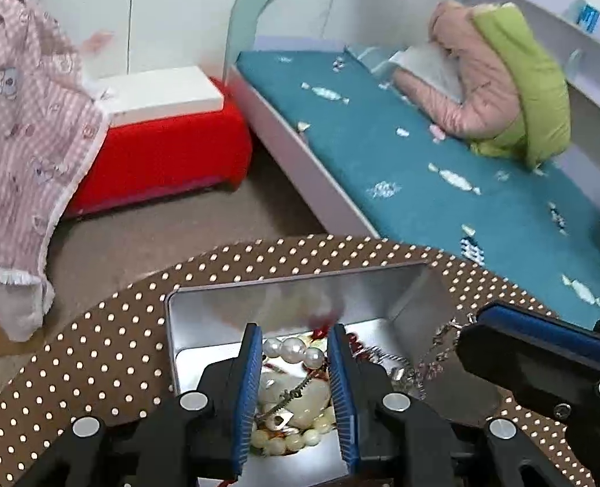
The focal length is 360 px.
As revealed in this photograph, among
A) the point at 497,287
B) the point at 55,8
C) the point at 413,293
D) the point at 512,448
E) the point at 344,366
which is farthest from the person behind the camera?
the point at 55,8

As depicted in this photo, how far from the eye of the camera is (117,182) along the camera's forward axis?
1.009 meters

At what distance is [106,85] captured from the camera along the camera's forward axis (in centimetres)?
99.1

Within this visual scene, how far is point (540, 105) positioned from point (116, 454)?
1352mm

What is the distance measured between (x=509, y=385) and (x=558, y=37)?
5.651 feet

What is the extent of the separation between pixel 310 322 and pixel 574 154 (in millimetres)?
1642

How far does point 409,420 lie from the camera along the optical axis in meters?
0.070

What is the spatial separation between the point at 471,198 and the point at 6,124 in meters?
1.229

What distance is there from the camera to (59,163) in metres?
0.805

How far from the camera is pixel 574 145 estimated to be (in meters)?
1.190

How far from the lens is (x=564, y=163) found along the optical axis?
4.156ft

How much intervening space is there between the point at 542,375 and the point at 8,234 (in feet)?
2.786

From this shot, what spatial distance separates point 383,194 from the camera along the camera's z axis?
2.682 feet

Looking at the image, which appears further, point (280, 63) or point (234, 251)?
point (280, 63)

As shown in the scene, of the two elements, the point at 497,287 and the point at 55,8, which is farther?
the point at 55,8

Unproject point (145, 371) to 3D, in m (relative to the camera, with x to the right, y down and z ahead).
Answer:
(-0.089, 0.074, 0.182)

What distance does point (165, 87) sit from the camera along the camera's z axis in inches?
40.74

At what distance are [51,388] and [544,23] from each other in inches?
73.68

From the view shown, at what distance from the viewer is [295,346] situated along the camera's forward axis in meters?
0.192

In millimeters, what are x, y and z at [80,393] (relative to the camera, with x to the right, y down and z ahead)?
(-124, 86, 161)

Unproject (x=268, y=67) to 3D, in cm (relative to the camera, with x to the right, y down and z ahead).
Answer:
(-11.1, -63.1, 116.5)

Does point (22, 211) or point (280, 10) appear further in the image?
point (280, 10)

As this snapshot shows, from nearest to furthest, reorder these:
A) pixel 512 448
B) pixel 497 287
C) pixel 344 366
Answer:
pixel 512 448, pixel 344 366, pixel 497 287
